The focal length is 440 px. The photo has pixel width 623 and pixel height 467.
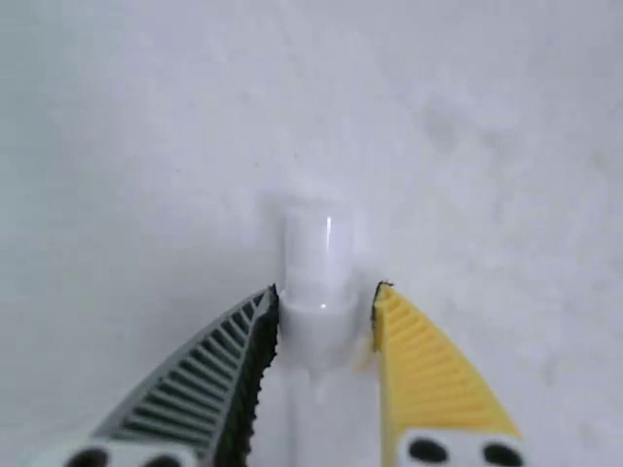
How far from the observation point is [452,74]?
105mm

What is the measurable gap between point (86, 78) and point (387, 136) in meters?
0.08

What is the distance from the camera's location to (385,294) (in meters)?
0.12

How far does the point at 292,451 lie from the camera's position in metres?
0.15

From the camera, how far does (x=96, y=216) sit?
0.433 feet

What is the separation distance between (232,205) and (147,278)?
38mm

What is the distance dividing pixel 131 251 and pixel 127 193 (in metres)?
0.02

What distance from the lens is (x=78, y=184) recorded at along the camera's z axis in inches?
5.12

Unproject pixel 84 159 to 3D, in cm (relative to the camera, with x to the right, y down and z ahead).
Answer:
(-6.6, -2.2, 12.7)

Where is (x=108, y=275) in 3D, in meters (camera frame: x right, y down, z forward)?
(-0.064, 0.013, 0.138)

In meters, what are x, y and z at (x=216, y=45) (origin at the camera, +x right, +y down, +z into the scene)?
(-0.024, -0.048, 0.112)

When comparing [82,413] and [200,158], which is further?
[82,413]

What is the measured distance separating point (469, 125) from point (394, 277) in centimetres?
4.4

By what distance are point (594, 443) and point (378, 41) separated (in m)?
0.13

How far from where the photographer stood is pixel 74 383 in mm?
154

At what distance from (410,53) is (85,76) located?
0.09 m

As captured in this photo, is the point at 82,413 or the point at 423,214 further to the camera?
the point at 82,413

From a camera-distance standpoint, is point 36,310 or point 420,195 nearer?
point 420,195

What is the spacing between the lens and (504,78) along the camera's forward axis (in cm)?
10.4

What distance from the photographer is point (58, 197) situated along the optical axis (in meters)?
0.13

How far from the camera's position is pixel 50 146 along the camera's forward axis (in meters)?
0.13
